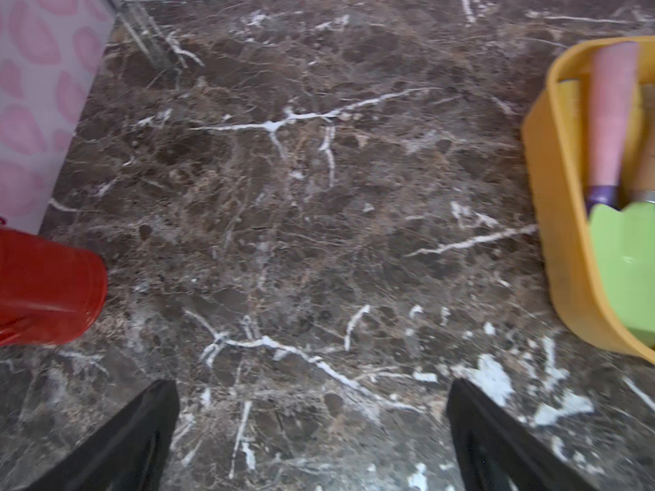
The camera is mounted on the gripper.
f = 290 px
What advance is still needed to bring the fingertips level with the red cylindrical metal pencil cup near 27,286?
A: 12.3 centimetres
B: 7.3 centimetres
A: 12.3 centimetres
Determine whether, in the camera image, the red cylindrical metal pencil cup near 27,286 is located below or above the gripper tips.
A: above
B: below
A: above
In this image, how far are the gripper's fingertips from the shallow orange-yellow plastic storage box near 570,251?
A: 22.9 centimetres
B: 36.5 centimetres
A: 22.9 centimetres
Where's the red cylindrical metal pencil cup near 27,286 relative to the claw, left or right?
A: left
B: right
A: left
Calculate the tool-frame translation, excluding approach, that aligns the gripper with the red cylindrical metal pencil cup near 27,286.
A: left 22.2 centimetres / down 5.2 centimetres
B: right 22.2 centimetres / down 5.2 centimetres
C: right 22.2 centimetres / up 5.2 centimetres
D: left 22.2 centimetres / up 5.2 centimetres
A: left 22.2 centimetres / down 5.2 centimetres
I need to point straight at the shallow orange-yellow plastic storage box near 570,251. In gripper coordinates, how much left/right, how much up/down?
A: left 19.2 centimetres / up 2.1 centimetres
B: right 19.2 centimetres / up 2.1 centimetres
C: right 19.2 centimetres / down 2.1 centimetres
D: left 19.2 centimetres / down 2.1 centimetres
C: right 19.2 centimetres / down 2.1 centimetres
